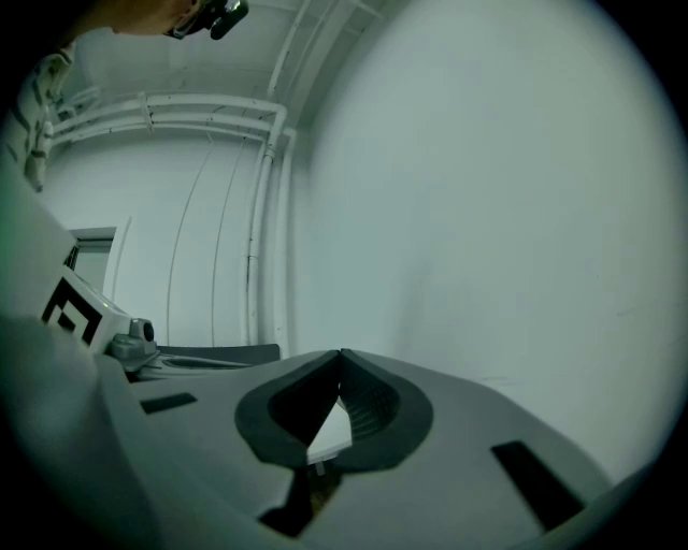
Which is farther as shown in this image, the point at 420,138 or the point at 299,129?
the point at 299,129

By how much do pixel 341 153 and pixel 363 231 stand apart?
1.994ft

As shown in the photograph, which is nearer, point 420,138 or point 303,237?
point 420,138

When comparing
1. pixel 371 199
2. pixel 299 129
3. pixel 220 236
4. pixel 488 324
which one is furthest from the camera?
pixel 299 129

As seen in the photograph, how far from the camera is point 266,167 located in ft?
3.80

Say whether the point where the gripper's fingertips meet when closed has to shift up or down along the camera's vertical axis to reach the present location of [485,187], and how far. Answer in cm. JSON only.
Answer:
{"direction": "up", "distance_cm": 24.9}

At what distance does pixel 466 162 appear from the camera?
297mm

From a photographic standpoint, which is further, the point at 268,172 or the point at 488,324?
the point at 268,172

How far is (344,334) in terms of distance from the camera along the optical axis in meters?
0.76

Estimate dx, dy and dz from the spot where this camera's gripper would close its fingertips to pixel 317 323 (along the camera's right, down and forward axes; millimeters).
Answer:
(-163, 278, 967)

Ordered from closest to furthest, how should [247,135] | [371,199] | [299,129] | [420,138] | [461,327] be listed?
[461,327] → [420,138] → [371,199] → [247,135] → [299,129]

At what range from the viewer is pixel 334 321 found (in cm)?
84.8

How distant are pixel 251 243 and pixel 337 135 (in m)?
0.94

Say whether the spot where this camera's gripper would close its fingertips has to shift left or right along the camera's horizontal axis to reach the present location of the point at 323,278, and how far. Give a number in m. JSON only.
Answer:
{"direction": "left", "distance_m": 0.115}

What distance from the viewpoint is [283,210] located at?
114.6cm

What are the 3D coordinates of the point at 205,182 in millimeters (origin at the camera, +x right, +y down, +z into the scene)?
(-1069, -729, 946)

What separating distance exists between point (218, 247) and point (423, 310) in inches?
47.16

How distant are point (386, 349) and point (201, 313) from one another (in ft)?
3.44

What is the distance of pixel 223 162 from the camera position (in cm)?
103.7

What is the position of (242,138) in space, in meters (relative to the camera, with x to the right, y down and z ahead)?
(-0.974, -1.335, 1.153)

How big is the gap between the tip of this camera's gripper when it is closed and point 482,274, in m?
0.36

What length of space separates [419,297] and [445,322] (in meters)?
0.10

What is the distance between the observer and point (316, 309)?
111.1cm

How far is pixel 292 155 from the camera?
4.508ft

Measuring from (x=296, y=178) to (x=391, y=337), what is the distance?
4.943 feet

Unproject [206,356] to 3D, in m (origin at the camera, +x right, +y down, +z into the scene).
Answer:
(-0.721, 0.431, 0.664)

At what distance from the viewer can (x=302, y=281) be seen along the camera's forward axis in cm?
115.4
